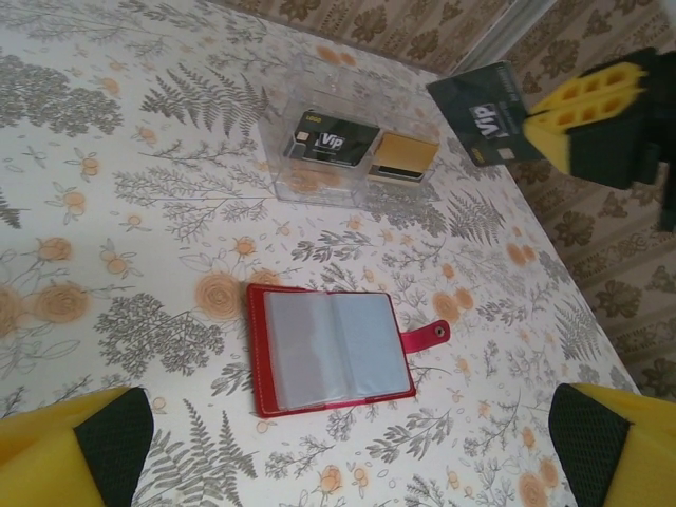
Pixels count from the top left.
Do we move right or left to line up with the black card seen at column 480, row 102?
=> right
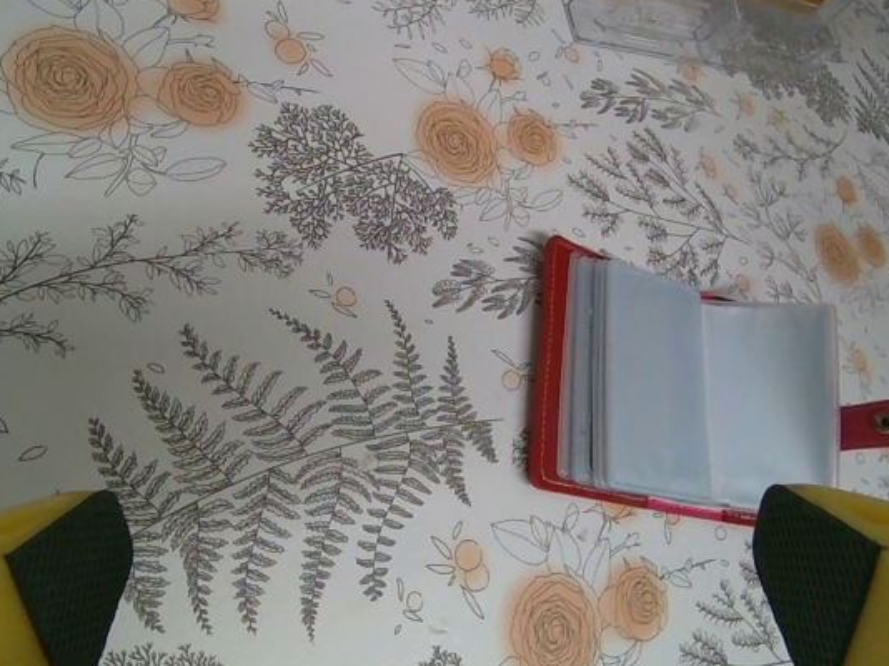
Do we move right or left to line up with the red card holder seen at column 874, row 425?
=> right
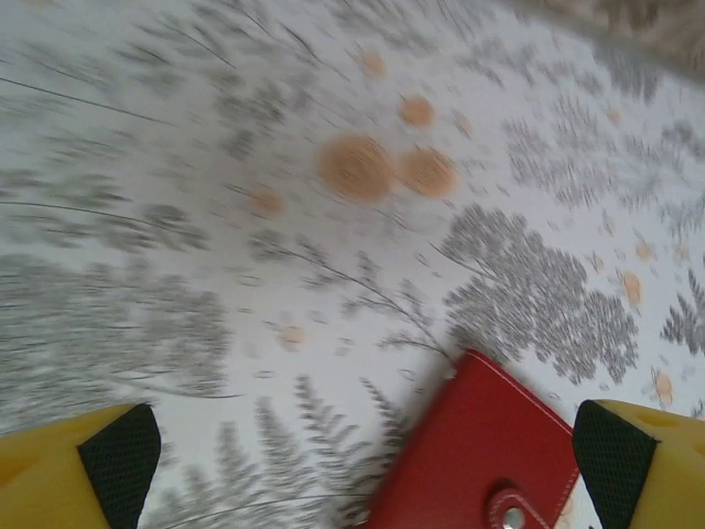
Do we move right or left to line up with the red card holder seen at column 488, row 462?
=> right
